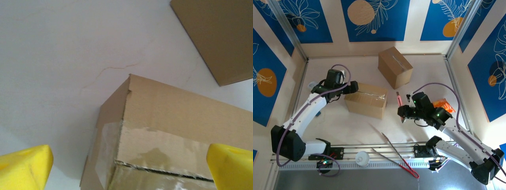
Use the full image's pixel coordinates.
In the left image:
Q: How far must the end effector move forward until its tips are level with the tape located at (x=158, y=158)? Tell me briefly.
A: I'd say 12 mm.
Q: Which side would I find the tape located at (x=158, y=158) on relative to my fingers, left or right? Tell me briefly.
A: Right, I think.
Q: In the gripper frame, how far must I translate up or down so I'm aligned with the tape located at (x=158, y=158)? Tell me briefly.
A: I'd say 18 mm down.
